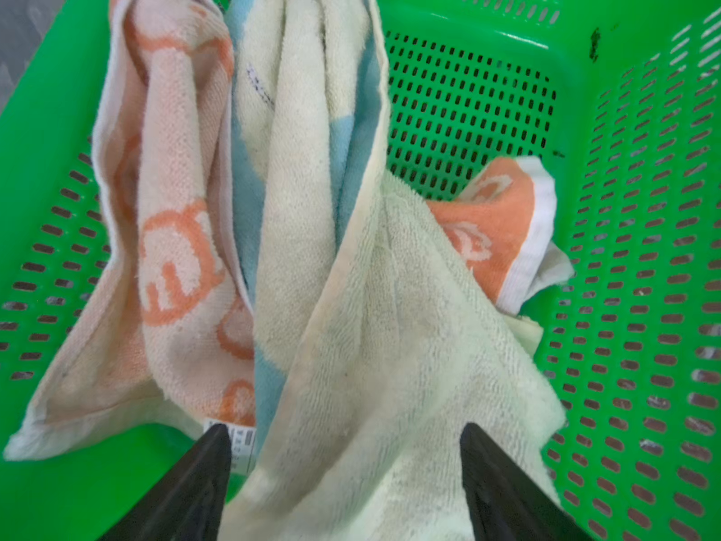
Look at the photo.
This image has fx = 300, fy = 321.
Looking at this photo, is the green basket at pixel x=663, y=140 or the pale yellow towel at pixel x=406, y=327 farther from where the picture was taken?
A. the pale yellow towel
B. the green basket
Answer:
B
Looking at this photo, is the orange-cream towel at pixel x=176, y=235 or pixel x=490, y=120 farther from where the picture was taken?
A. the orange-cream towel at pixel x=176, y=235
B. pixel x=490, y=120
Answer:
B
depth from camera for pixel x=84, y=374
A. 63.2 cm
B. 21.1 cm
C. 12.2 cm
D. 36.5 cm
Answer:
C
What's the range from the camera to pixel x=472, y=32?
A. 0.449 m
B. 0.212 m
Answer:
B
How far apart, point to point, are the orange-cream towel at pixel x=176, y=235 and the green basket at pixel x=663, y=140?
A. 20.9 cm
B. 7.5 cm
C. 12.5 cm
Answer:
A
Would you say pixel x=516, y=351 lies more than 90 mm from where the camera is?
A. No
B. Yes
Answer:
B
